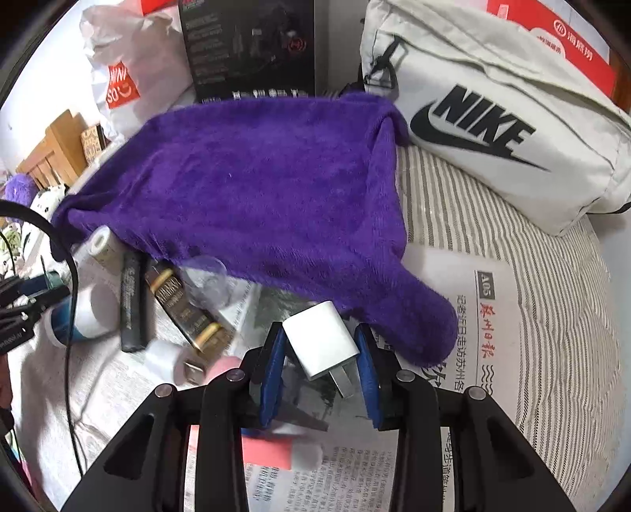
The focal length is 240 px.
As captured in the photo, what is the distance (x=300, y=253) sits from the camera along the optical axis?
11.3cm

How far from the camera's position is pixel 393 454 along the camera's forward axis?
9.2 cm

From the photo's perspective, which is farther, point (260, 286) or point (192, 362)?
point (260, 286)

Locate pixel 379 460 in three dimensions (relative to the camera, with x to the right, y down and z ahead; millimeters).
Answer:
(30, 97, 91)

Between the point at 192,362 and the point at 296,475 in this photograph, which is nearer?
the point at 296,475

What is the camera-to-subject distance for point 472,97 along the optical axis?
5.50 inches

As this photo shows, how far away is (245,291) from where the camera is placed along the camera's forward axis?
14.4 cm

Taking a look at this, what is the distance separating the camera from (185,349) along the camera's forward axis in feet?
0.357

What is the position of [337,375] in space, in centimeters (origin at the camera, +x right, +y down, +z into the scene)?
(0.8, 4.9, 10.3)

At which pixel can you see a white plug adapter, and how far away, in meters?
[320,341], 0.103 meters

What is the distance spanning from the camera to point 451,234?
16.7 cm

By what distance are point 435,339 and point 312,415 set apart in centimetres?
7.3

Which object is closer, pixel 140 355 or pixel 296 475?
pixel 296 475

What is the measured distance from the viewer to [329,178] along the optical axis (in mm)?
191

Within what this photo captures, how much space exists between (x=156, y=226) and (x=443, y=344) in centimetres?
17.7

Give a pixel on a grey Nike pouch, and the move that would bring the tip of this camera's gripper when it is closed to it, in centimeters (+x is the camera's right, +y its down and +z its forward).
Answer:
[493, 130], offset (15.0, -15.6, 1.7)

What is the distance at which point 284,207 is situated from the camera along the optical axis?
0.174m

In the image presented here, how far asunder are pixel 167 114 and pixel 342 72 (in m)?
0.291

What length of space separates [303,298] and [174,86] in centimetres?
41.3
